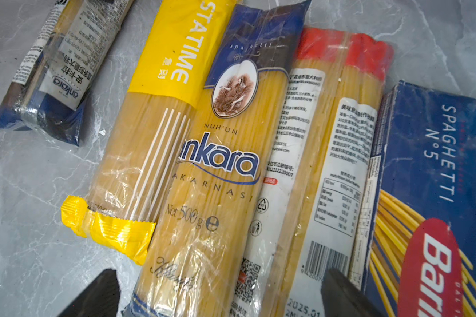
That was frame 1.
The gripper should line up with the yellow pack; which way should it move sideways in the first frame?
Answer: Left
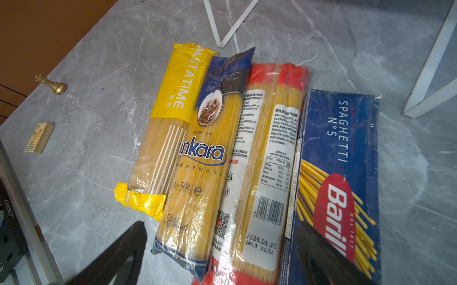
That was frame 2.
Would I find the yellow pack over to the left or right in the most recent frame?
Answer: Left
